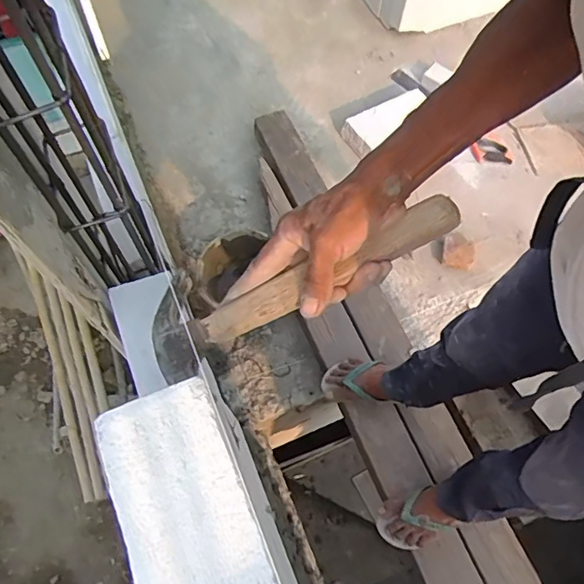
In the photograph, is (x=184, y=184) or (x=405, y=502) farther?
(x=184, y=184)

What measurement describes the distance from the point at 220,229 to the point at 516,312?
1.055 m

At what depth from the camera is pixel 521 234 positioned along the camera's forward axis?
5.021 ft

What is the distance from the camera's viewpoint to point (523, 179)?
1617 mm

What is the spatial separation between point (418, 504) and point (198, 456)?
95.9 cm

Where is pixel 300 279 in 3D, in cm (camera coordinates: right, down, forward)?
(0.8, -1.1, 45.1)

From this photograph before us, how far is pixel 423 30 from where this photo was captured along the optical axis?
5.906 feet

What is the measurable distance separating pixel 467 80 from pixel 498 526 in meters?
1.025

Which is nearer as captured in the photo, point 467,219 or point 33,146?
point 33,146

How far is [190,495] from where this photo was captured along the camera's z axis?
304 millimetres

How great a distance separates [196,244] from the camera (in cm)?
155.2

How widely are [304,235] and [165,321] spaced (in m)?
0.145

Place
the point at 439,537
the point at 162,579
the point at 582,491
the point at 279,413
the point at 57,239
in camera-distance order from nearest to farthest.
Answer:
the point at 162,579 → the point at 57,239 → the point at 582,491 → the point at 439,537 → the point at 279,413

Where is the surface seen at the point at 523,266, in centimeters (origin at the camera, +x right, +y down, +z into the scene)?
(29.4, -3.2, 65.2)

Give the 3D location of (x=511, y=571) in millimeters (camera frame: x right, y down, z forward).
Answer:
(466, 596, 1091)

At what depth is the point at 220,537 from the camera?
0.294 metres

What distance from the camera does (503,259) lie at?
4.957 feet

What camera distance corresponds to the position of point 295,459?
8.891ft

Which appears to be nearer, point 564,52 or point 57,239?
point 564,52

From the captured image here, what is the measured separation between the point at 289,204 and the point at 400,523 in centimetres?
90.7

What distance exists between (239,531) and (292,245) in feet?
0.765

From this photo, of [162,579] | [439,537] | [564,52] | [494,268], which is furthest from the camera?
[494,268]

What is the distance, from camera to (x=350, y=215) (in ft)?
1.341
